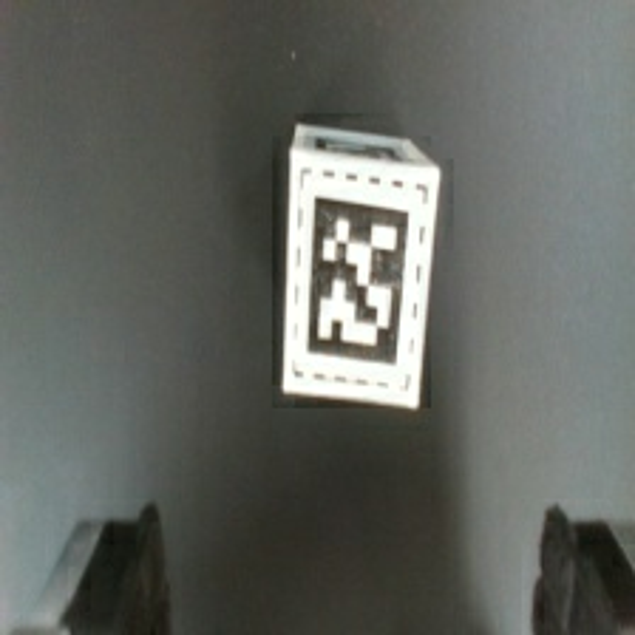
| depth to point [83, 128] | 11.8 cm |
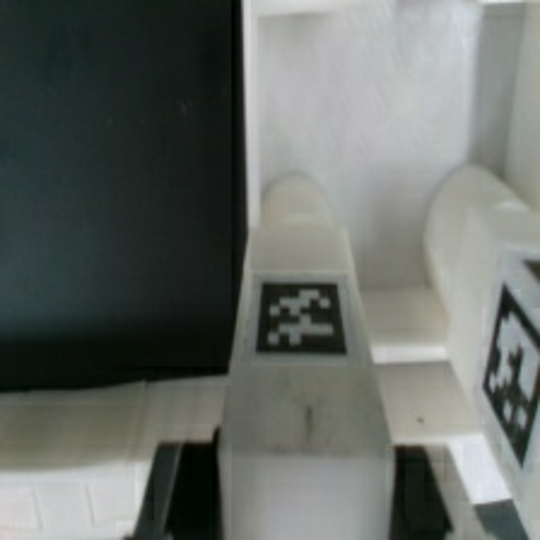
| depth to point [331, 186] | 14.9 cm |
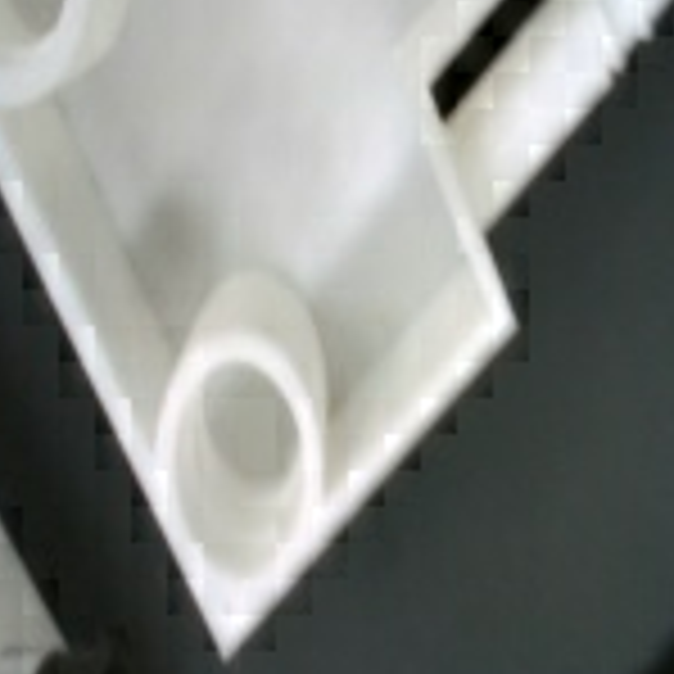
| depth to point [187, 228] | 16.4 cm |
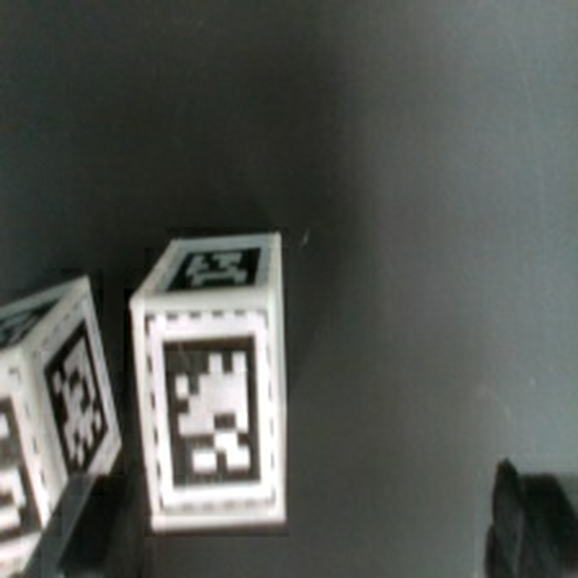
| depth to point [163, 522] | 9.2 cm |
